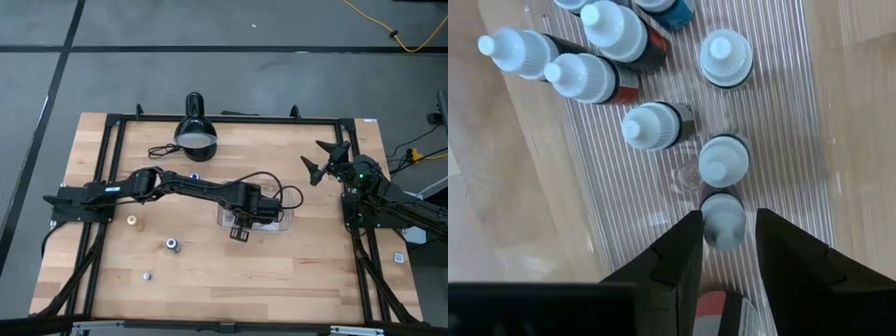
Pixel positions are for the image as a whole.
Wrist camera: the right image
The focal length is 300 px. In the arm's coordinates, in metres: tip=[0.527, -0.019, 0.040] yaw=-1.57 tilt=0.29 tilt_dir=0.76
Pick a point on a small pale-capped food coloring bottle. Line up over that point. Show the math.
Small pale-capped food coloring bottle: at (723, 218)
Spot straight below the gripper: (732, 223)
Offset right in the picture ≈ -0.001 m
Offset up in the picture ≈ 0.005 m
Picture right, in the arm's axes = (cos(yaw), sin(yaw)) = (cos(-1.57), sin(-1.57)) = (0.001, -1.000)
Picture up, in the arm's axes = (-sin(yaw), cos(yaw)) = (1.000, 0.001)
Move = offset right * picture right + offset up * picture up = -0.001 * (0.001, -1.000) + 0.005 * (1.000, 0.001) = (0.005, 0.001) m
New position = tip + move = (0.527, -0.019) + (0.005, 0.001) = (0.532, -0.018) m
Distance to move = sqrt(0.005^2 + 0.001^2) = 0.005 m
Lined up to begin with (within 0.02 m)? 0.005 < 0.02, so yes
